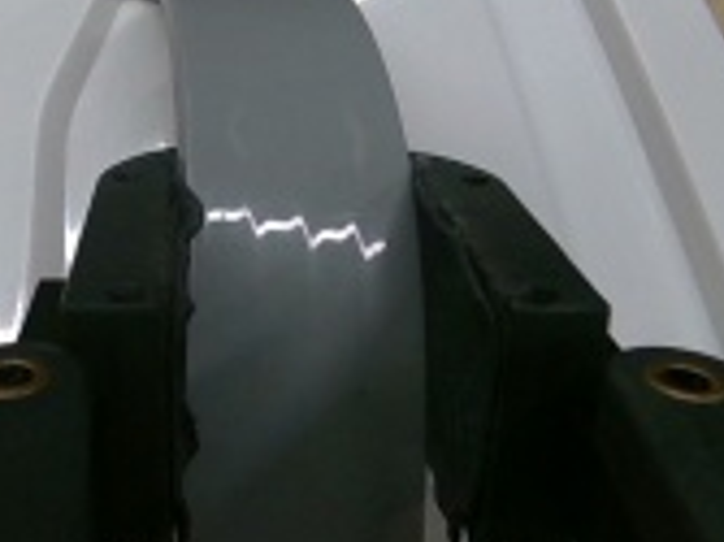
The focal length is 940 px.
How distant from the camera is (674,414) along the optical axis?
7.2cm

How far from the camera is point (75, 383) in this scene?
69 millimetres

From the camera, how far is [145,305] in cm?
7.5

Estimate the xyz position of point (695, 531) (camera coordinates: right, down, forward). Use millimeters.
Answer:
(20, 16, 62)

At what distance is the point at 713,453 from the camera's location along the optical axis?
6.8cm

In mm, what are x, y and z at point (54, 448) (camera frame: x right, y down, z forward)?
(-21, 12, 63)

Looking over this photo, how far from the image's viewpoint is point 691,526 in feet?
0.20

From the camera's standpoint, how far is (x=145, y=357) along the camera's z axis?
7.5cm

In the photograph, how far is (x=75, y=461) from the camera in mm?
62

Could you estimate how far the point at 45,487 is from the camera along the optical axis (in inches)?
2.32

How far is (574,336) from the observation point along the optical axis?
80mm
